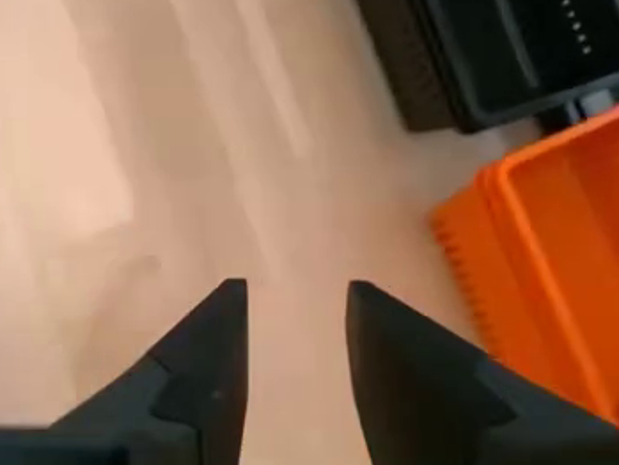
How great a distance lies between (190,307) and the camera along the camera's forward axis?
24.7cm

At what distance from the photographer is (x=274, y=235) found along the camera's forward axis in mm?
268

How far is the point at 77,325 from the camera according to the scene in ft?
0.741

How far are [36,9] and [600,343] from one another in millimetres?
339

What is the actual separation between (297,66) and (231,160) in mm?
62

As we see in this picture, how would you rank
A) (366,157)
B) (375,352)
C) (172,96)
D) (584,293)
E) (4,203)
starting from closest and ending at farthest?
(375,352), (4,203), (172,96), (366,157), (584,293)

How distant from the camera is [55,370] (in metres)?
0.220

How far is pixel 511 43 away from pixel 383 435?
0.308 meters

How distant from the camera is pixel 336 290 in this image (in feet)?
0.909

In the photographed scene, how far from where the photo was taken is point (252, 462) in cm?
24.9

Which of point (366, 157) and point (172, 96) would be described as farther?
point (366, 157)

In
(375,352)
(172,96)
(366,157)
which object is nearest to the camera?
(375,352)

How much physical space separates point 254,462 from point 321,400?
0.041 m

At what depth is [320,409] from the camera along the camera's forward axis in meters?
0.266

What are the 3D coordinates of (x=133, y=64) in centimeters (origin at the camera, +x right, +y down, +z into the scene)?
(-8.0, -7.6, 25.2)

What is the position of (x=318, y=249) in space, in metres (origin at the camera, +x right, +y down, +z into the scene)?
(0.003, 0.008, 0.276)

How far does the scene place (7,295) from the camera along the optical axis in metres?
0.216

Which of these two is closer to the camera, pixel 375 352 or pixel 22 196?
pixel 375 352

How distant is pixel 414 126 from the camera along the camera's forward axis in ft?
0.992

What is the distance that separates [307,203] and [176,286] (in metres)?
0.075

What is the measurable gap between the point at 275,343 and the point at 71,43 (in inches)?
6.38

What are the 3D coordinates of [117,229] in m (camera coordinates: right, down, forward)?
(-0.082, -0.001, 0.238)

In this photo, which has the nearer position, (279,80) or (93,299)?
(93,299)
